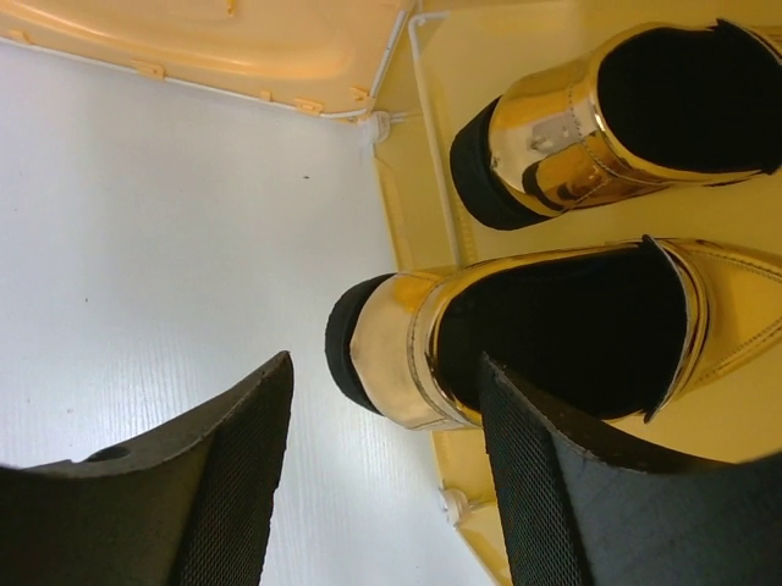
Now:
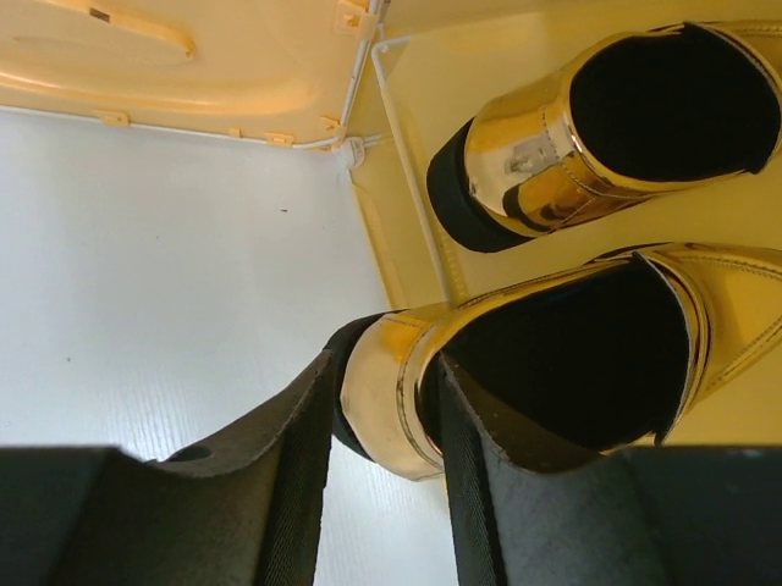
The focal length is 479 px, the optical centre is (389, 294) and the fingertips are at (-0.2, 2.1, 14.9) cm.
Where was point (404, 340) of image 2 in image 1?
[416, 293]
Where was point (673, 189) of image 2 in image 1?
[690, 180]
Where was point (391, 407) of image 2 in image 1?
[401, 354]
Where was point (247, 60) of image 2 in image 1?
[286, 22]
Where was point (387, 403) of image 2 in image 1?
[397, 351]
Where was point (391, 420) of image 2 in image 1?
[400, 367]
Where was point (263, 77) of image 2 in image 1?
[299, 41]
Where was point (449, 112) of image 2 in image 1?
[477, 91]
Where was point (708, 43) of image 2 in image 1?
[739, 43]
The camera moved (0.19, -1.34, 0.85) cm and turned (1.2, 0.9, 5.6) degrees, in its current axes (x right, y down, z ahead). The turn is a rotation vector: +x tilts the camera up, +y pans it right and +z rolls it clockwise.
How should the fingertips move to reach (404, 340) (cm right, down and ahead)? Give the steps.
Match in image 1: (416, 293)
Lens distortion: small
Without the rotation = (416, 293) rotated by (-1.2, -0.9, -5.6) degrees = (409, 301)
Parallax in y = 301 - 340 = -39 px
Pixels from centre = 301 - 294 = 7 px
Depth = (focal length · move down - pixels from centre · move ahead) / parallax = (479 · (-1.34) - 7 · 0.85) / (-39) = (-641.86 - 5.95) / (-39) = -647.81 / (-39) = 16.6 cm
Right of the camera = (x - centre x) · depth / focal length = (404 - 389) · 16.6 / 479 = 0.5 cm
Down from the camera = (y - centre y) · depth / focal length = (340 - 294) · 16.6 / 479 = 1.6 cm
From the fingertips = (right, down, depth) - fingertips = (0.5, 1.6, 16.6) - (-0.2, 2.1, 14.9) = (0.7, -0.5, 1.7) cm
Would closing now pinch that exact spot? maybe
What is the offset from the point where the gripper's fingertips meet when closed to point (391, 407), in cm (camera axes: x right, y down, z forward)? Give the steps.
Match in image 1: (401, 354)
Lens distortion: small
Without the rotation = (401, 354) rotated by (-1.2, -0.9, -5.6) degrees = (400, 363)
Parallax in y = 363 - 407 = -44 px
Pixels from centre = 363 - 294 = 69 px
Depth = (focal length · move down - pixels from centre · move ahead) / parallax = (479 · (-1.34) - 69 · 0.85) / (-44) = (-641.86 - 58.65) / (-44) = -700.51 / (-44) = 15.9 cm
Right of the camera = (x - centre x) · depth / focal length = (391 - 389) · 15.9 / 479 = 0.1 cm
Down from the camera = (y - centre y) · depth / focal length = (407 - 294) · 15.9 / 479 = 3.8 cm
From the fingertips = (right, down, depth) - fingertips = (0.1, 3.8, 15.9) - (-0.2, 2.1, 14.9) = (0.3, 1.7, 1.0) cm
Would closing now pinch that exact spot? no
